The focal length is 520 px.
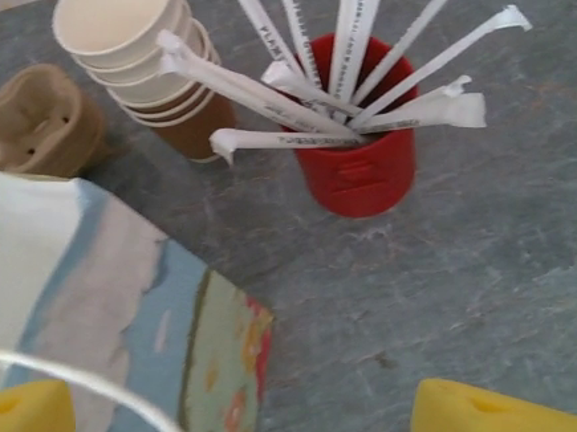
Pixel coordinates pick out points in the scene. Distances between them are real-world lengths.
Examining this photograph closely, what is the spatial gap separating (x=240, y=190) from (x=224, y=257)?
0.064 metres

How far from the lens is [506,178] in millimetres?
421

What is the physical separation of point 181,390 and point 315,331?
0.524 ft

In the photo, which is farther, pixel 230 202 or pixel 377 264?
pixel 230 202

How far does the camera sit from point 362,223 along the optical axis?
43.2cm

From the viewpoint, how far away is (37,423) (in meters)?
0.076

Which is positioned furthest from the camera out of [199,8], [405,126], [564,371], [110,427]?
[199,8]

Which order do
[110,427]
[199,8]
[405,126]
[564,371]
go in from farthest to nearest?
[199,8]
[564,371]
[405,126]
[110,427]

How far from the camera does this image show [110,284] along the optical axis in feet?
0.665

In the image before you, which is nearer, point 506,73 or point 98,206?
point 98,206

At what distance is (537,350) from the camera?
0.372 m

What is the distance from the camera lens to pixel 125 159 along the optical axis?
1.677 feet

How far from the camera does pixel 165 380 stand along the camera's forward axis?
25.2 cm

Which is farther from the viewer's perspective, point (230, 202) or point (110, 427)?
point (230, 202)

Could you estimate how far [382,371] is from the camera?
387 mm

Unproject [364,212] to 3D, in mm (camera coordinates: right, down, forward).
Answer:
(60, -3, 426)

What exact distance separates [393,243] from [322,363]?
0.359ft

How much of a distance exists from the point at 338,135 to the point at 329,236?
0.326 feet

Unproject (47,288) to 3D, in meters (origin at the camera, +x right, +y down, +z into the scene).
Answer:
(-0.081, 0.024, 0.167)

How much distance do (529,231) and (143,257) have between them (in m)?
0.301

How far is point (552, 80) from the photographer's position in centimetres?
44.3

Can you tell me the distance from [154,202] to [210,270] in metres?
0.216

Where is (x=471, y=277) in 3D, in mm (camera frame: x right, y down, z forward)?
(135, 46, 399)
